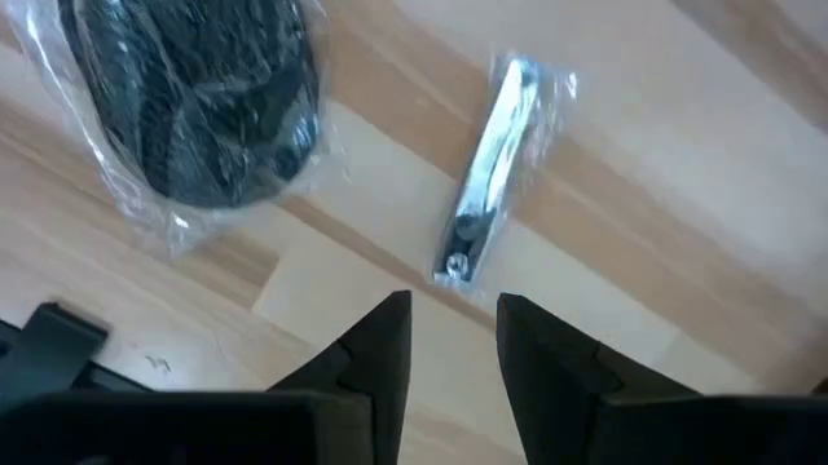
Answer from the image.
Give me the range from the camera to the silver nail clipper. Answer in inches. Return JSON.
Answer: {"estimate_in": 5.9}
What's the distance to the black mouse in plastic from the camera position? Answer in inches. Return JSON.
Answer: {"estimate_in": 5.2}
